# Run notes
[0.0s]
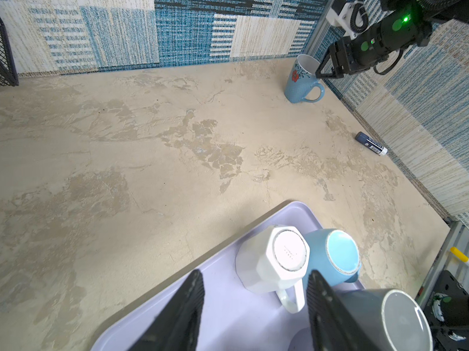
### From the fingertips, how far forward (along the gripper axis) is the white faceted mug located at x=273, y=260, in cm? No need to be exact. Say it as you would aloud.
ten centimetres

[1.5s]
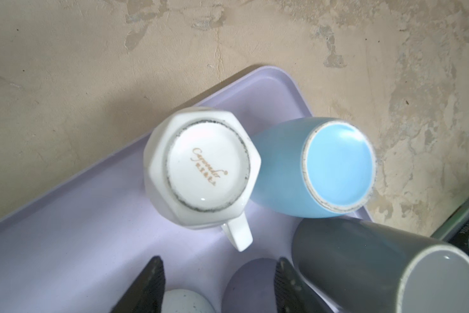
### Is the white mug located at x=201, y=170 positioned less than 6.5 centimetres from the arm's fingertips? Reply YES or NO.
YES

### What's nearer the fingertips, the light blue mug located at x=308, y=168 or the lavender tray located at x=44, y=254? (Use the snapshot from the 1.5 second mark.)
the light blue mug

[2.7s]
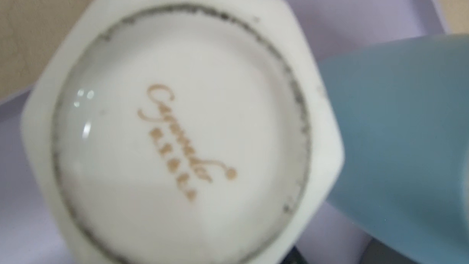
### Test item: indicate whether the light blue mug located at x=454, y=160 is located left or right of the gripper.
right

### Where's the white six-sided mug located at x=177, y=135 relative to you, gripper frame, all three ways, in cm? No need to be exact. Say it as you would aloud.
left: one centimetre; up: six centimetres; back: two centimetres

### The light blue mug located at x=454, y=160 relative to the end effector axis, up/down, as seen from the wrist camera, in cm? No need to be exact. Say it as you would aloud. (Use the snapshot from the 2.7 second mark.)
up: five centimetres

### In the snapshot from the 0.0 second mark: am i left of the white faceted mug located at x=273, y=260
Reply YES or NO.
YES

